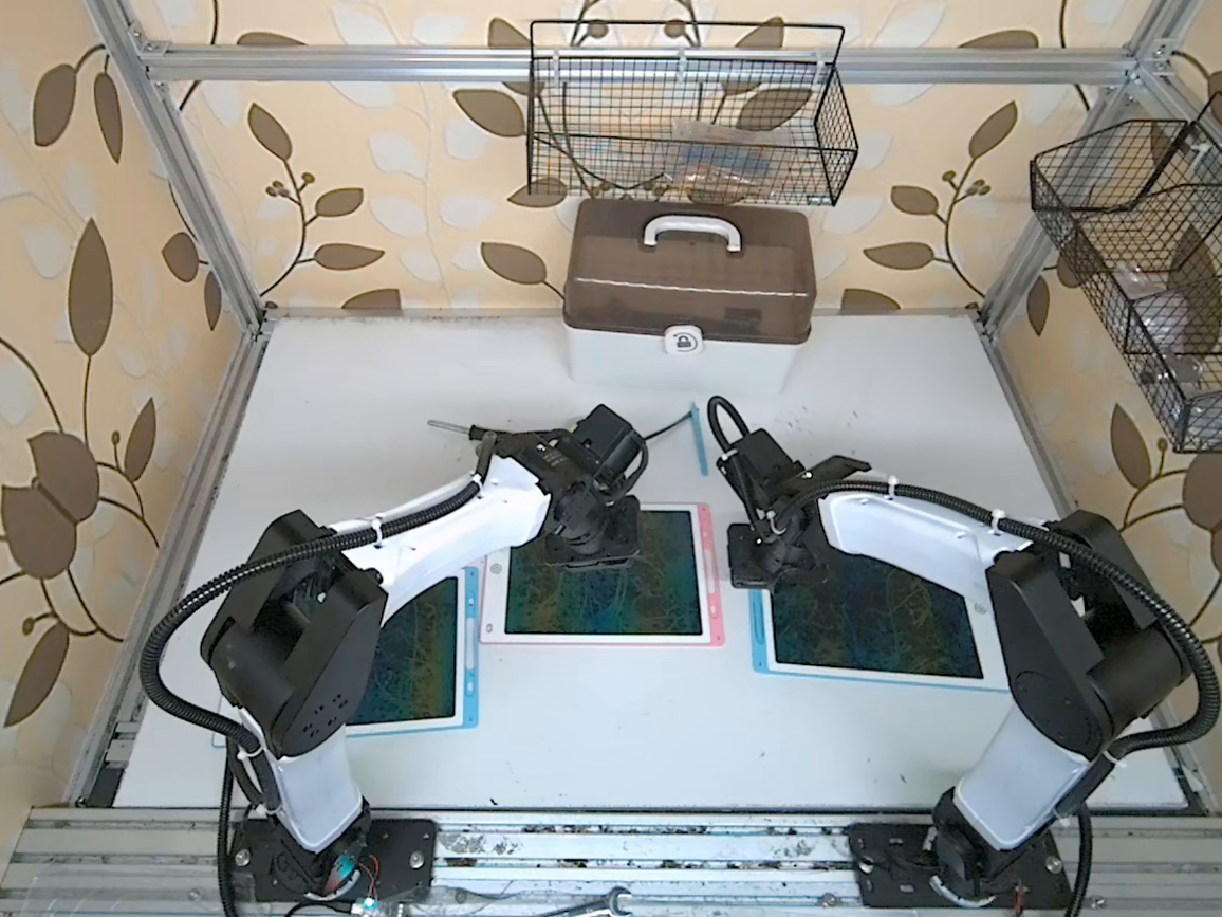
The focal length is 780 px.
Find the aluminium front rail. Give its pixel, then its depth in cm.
(1129, 863), 77.4 cm
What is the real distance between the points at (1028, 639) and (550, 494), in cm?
33.7
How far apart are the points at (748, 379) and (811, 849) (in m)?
0.566
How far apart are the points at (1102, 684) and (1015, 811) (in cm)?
19.7
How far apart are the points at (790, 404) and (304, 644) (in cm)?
81.5
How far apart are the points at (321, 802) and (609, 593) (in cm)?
41.4
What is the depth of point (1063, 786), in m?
0.560
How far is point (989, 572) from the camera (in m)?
0.497
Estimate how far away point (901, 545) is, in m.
0.597
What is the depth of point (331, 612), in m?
0.464
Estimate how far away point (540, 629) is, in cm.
91.2
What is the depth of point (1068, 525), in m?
0.516
